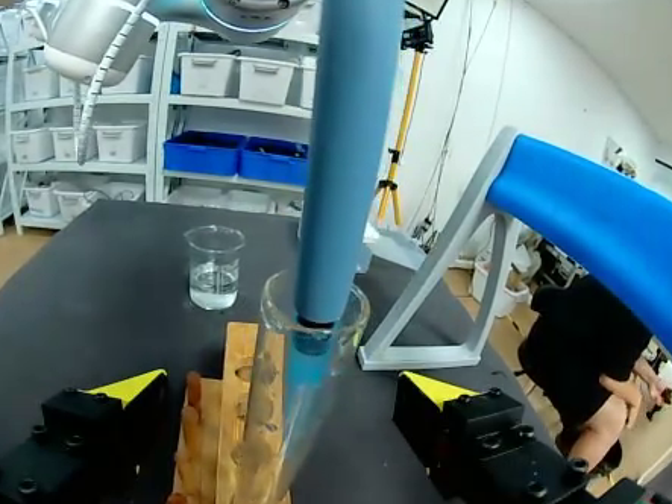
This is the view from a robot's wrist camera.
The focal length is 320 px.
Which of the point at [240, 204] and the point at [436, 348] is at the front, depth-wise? The point at [436, 348]
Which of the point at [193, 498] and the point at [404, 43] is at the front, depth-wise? The point at [193, 498]
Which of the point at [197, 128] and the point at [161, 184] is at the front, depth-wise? The point at [161, 184]
